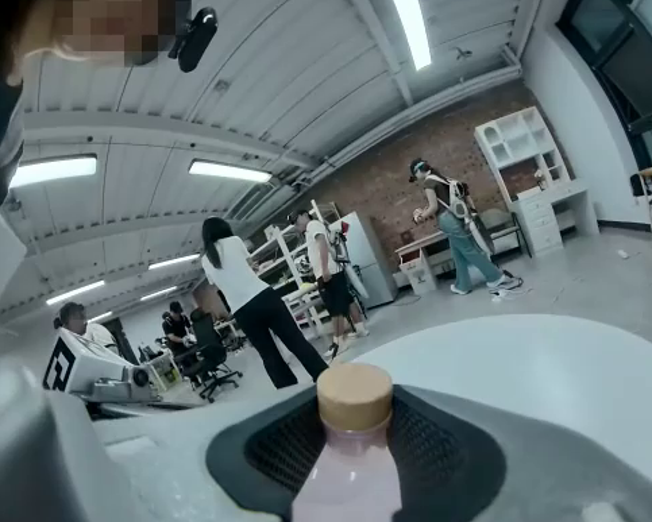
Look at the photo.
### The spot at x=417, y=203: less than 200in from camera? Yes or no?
Yes.

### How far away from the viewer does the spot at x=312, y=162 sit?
The spot at x=312, y=162 sits about 365.4cm away.

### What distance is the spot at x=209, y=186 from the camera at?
318.0cm or so.

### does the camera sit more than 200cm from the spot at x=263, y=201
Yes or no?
Yes.

